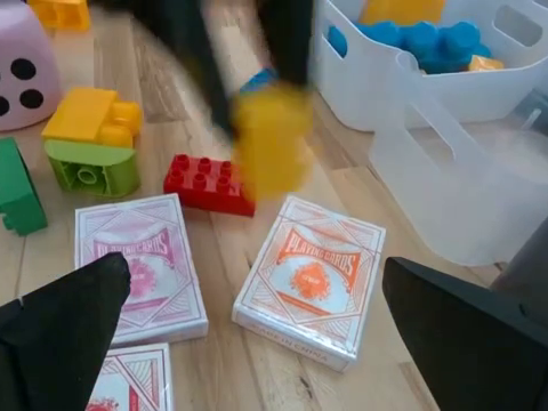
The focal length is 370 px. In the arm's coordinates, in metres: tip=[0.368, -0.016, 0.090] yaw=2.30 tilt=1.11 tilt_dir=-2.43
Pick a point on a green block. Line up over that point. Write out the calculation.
Green block: at (11, 190)
Going straight down, the gripper lands at: (235, 387)
Offset right in the picture ≈ -0.136 m
Offset up in the picture ≈ 0.099 m
Picture right, in the arm's axes = (cos(yaw), sin(yaw)) = (cos(2.30), sin(2.30)) = (-0.666, 0.746)
Picture up, in the arm's axes = (-sin(yaw), cos(yaw)) = (-0.746, -0.666)
Move = offset right · picture right + offset up · picture up = -0.136 · (-0.666, 0.746) + 0.099 · (-0.746, -0.666) = (0.017, -0.167) m
Goal = tip + move = (0.368, -0.016) + (0.017, -0.167) = (0.385, -0.183) m
Length of the move = √(0.017² + (-0.167)²) = 0.168 m
Lined up before the move (within 0.02 m)? 0.168 ≥ 0.02, so no
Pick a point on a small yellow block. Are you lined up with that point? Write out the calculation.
Small yellow block: at (96, 119)
Going straight down, the gripper lands at: (235, 387)
Offset right in the picture ≈ -0.101 m
Offset up in the picture ≈ 0.172 m
Picture right, in the arm's axes = (cos(yaw), sin(yaw)) = (cos(2.30), sin(2.30)) = (-0.666, 0.746)
Picture up, in the arm's axes = (-sin(yaw), cos(yaw)) = (-0.746, -0.666)
Move = offset right · picture right + offset up · picture up = -0.101 · (-0.666, 0.746) + 0.172 · (-0.746, -0.666) = (-0.061, -0.190) m
Goal = tip + move = (0.368, -0.016) + (-0.061, -0.190) = (0.307, -0.206) m
Length of the move = √((-0.061)² + (-0.190)²) = 0.200 m
Lined up (within 0.02 m)? 0.200 ≥ 0.02, so no
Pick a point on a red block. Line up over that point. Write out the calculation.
Red block: at (204, 186)
Going straight down, the gripper lands at: (235, 387)
Offset right in the picture ≈ -0.020 m
Offset up in the picture ≈ 0.121 m
Picture right, in the arm's axes = (cos(yaw), sin(yaw)) = (cos(2.30), sin(2.30)) = (-0.666, 0.746)
Picture up, in the arm's axes = (-sin(yaw), cos(yaw)) = (-0.746, -0.666)
Move = offset right · picture right + offset up · picture up = -0.020 · (-0.666, 0.746) + 0.121 · (-0.746, -0.666) = (-0.077, -0.096) m
Goal = tip + move = (0.368, -0.016) + (-0.077, -0.096) = (0.291, -0.112) m
Length of the move = √((-0.077)² + (-0.096)²) = 0.123 m
Lined up before the move (within 0.02 m)? 0.123 ≥ 0.02, so no
